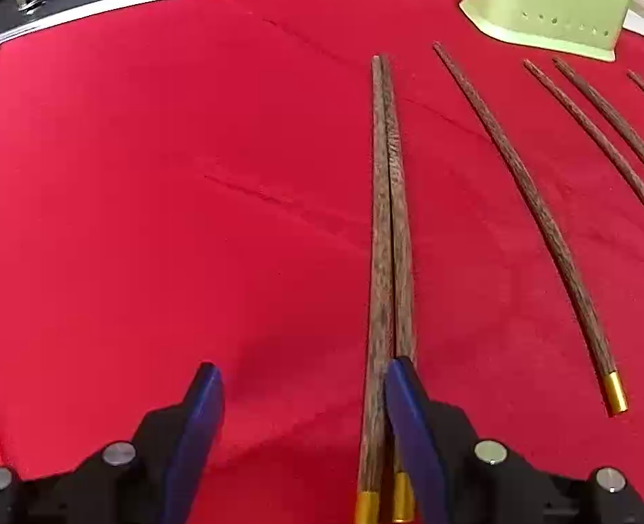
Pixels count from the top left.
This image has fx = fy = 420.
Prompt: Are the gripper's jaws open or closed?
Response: The gripper's jaws are open.

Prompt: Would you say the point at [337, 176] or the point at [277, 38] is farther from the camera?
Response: point at [277, 38]

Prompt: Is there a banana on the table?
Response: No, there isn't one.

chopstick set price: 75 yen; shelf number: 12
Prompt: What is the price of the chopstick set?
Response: The chopstick set costs 75 yen.

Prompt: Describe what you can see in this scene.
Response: Several dark brown wooden chopsticks, some with visible gold-coloured ends, lie on a red cloth. A black gripper with blue pads reaches in from the bottom, and part of a light green plastic object is visible at the top right.

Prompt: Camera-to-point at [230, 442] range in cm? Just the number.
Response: 12.4

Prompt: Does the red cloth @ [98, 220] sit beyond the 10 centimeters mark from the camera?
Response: Yes.

